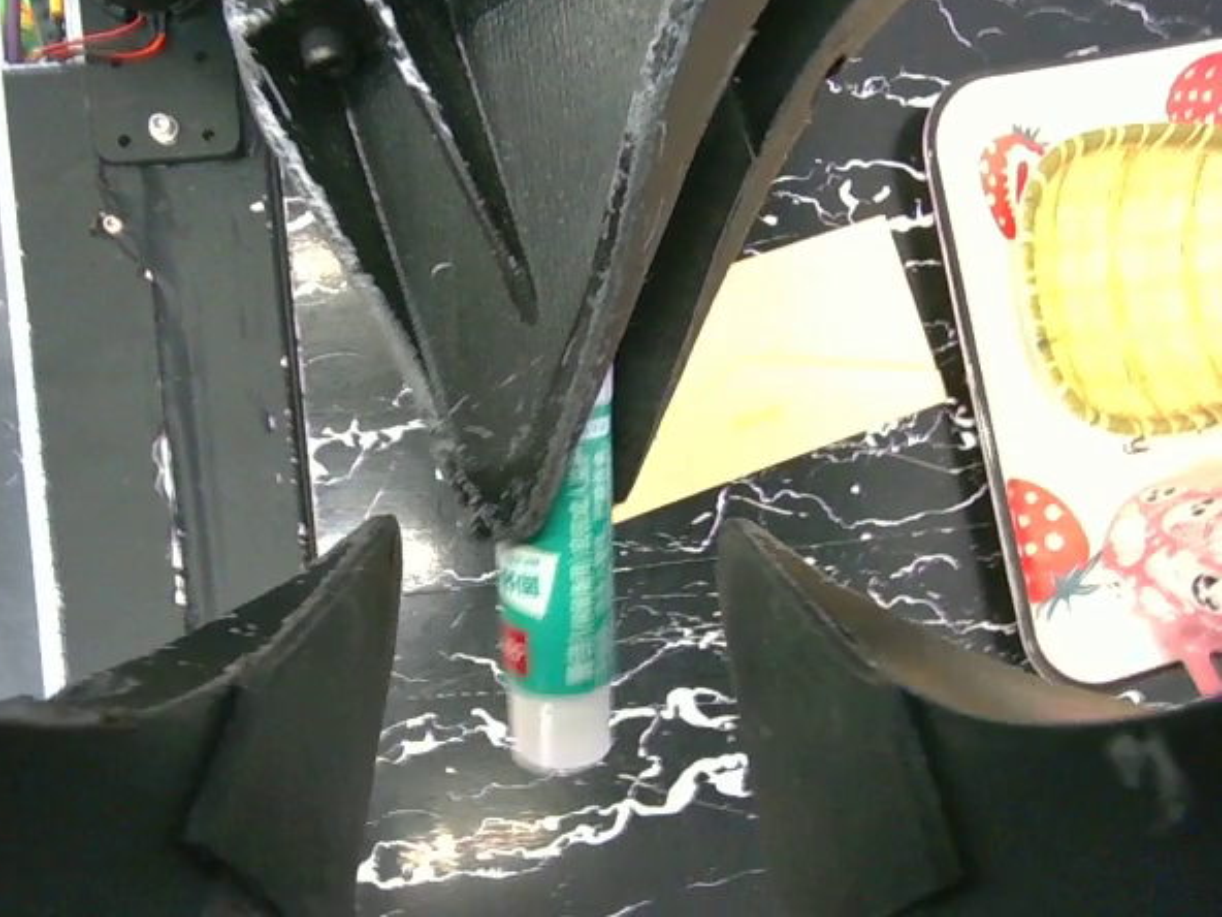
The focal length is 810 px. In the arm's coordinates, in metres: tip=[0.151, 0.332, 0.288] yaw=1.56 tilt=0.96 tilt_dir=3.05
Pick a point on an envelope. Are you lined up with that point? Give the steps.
Envelope: at (812, 360)
Going straight down, the gripper lands at: (560, 535)
Error right in the image ≈ 0.166 m
Error up in the image ≈ 0.080 m
Image right, in the arm's axes = (cos(yaw), sin(yaw)) = (cos(1.56), sin(1.56)) = (0.011, 1.000)
Image up, in the arm's axes = (-sin(yaw), cos(yaw)) = (-1.000, 0.011)
Move = error right × image right + error up × image up = 0.166 × (0.011, 1.000) + 0.080 × (-1.000, 0.011) = (-0.078, 0.167) m
Goal = tip + move = (0.151, 0.332) + (-0.078, 0.167) = (0.073, 0.499) m
Length of the move = √((-0.078)² + 0.167²) = 0.184 m
Lined up (within 0.02 m)? 0.184 ≥ 0.02, so no
